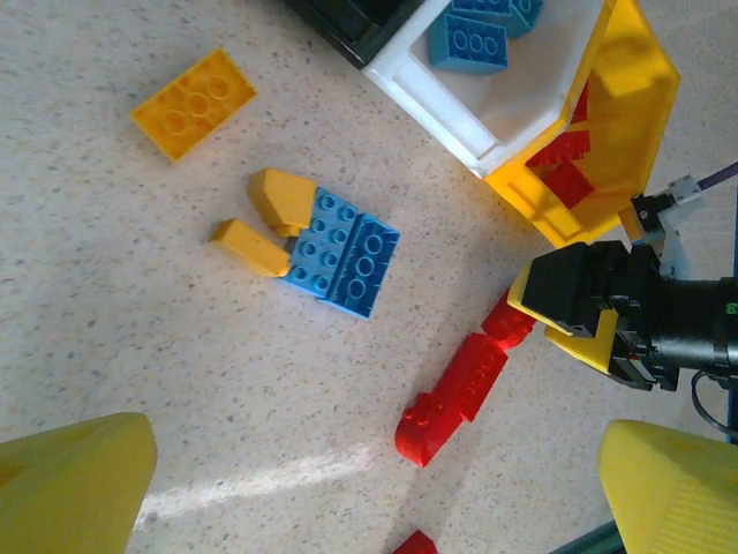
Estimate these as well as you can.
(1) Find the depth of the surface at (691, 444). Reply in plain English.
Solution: The depth at the surface at (691, 444) is 7.7 cm.
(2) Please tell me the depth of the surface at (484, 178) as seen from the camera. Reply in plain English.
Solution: Seen from the camera, the surface at (484, 178) lies at a depth of 34.7 cm.
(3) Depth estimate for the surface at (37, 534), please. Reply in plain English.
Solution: Looking through the camera, the surface at (37, 534) is about 6.3 cm away.
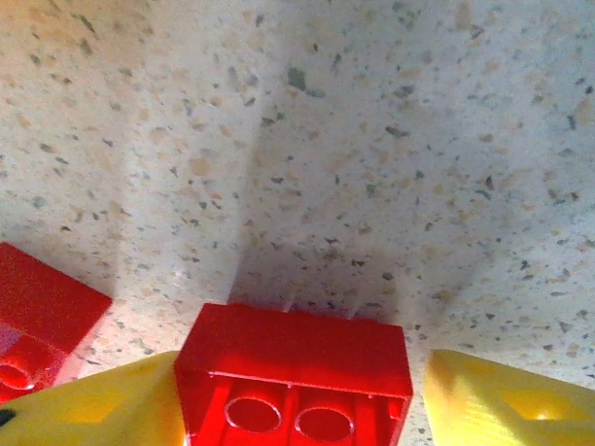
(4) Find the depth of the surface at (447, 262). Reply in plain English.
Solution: The depth at the surface at (447, 262) is 8.4 cm.
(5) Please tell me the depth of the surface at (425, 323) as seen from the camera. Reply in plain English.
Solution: Seen from the camera, the surface at (425, 323) lies at a depth of 9.3 cm.
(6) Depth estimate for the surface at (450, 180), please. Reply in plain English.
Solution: Looking through the camera, the surface at (450, 180) is about 7.5 cm away.
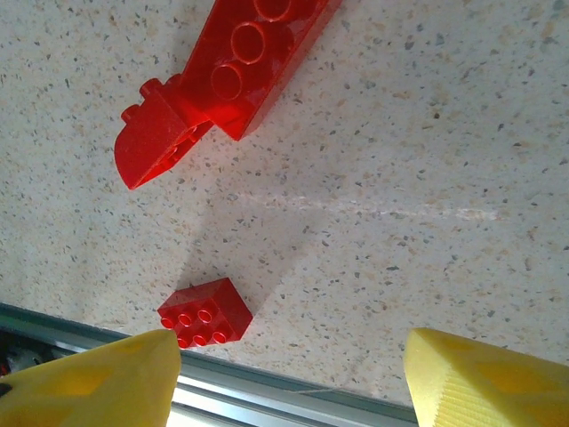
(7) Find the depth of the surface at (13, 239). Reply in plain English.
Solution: The depth at the surface at (13, 239) is 26.5 cm.
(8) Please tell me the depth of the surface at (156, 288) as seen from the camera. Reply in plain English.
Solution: Seen from the camera, the surface at (156, 288) lies at a depth of 23.3 cm.
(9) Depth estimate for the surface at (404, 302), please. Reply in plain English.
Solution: Looking through the camera, the surface at (404, 302) is about 17.2 cm away.
